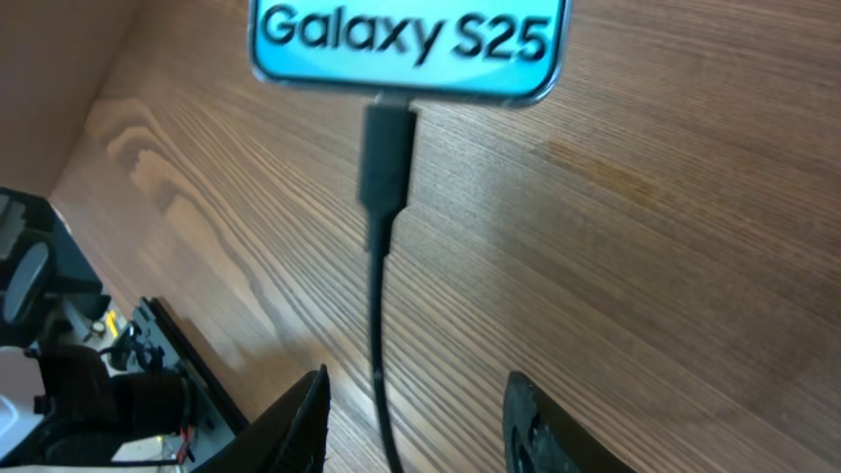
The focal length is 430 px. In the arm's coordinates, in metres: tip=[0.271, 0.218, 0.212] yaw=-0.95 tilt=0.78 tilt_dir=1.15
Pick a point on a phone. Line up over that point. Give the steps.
Phone: pixel (456, 50)
Where the gripper would land: (563, 352)
Offset right in the image ≈ 0.017 m, ignoring height (the point only appears left of the landing spot because of the viewpoint)
Offset up in the image ≈ 0.070 m
Image right, in the arm's axes = (cos(yaw), sin(yaw)) = (cos(-0.95), sin(-0.95)) = (0.582, -0.813)
Image up, in the arm's axes = (-sin(yaw), cos(yaw)) = (0.813, 0.582)
Move = offset right × image right + offset up × image up = 0.017 × (0.582, -0.813) + 0.070 × (0.813, 0.582) = (0.067, 0.027) m
Goal = tip + move = (0.271, 0.218) + (0.067, 0.027) = (0.338, 0.245) m
Distance to move = √(0.067² + 0.027²) = 0.072 m
Lined up before the move (within 0.02 m)? 0.072 ≥ 0.02, so no
